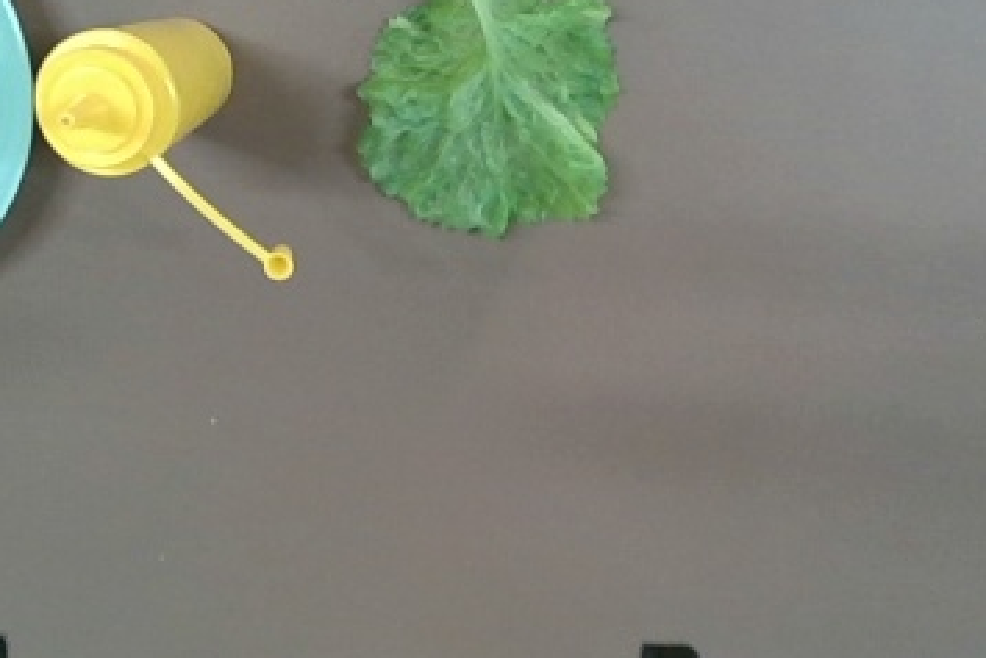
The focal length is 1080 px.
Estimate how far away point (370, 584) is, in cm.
55.9
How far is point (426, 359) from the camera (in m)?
0.524
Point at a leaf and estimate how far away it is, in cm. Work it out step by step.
Position in the image: (487, 93)
Endpoints: (383, 30), (613, 68)
Apparent span = √((613 − 383)² + (68 − 30)²) = 233 px
True span ≈ 10.4 cm
Distance from the camera = focal length × true span / apparent span = 1080 × 10.4 / 233 = 48.2 cm
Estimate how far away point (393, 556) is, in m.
0.554
